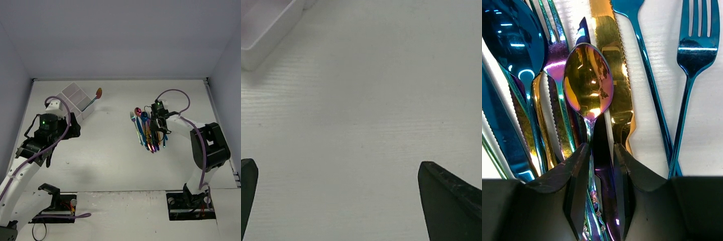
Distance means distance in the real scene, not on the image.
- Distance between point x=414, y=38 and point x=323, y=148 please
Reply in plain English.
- I get 174 millimeters.
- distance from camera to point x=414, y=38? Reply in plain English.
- About 393 millimeters from the camera.
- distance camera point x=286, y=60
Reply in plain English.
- Point x=286, y=60 sits about 347 millimeters away.
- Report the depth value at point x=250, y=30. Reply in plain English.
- Maybe 337 millimeters.
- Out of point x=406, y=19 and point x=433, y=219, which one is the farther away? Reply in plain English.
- That's point x=406, y=19.
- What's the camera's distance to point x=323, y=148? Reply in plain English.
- Around 345 millimeters.
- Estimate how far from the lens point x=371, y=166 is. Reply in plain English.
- I'd say 356 millimeters.
